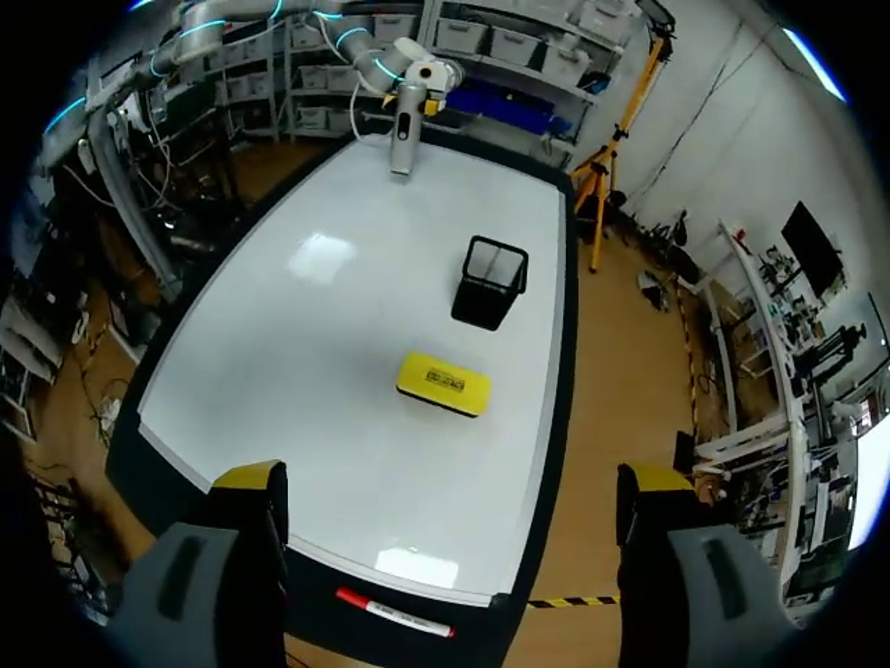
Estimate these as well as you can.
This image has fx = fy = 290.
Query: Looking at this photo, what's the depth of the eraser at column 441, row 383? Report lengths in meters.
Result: 0.343m.
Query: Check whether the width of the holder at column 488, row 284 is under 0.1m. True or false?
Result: True.
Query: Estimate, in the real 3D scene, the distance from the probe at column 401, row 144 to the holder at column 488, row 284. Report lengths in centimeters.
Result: 33.6cm.
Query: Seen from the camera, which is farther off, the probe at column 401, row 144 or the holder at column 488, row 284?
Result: The probe.
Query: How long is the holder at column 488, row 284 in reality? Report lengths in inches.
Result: 4.7in.
